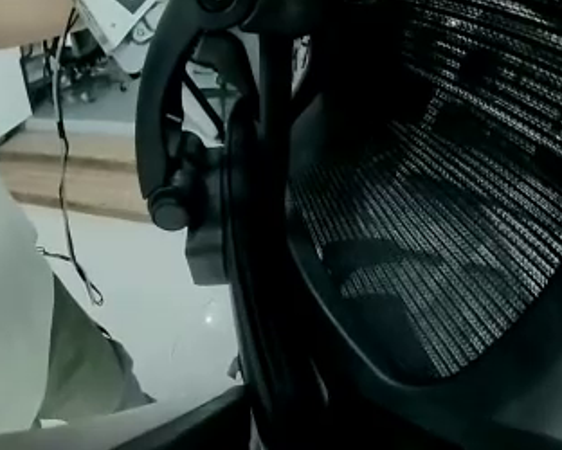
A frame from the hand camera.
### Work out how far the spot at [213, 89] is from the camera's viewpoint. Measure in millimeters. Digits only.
2209

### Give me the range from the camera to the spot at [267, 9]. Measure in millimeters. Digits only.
160

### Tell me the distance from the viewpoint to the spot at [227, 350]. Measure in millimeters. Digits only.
1067

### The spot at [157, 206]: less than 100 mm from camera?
no

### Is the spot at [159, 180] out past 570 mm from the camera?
no

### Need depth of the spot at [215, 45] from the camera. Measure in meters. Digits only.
0.229

